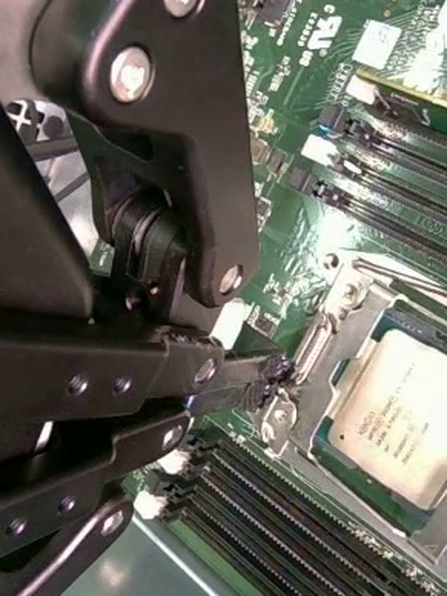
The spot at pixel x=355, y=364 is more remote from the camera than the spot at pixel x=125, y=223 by 76 mm.
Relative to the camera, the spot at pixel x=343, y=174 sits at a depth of 191 mm.
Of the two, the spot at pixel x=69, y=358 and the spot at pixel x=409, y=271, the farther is the spot at pixel x=409, y=271.
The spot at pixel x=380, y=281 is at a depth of 188 mm.
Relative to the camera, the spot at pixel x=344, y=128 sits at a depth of 184 mm.
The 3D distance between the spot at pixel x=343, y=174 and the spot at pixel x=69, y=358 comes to 134 mm.
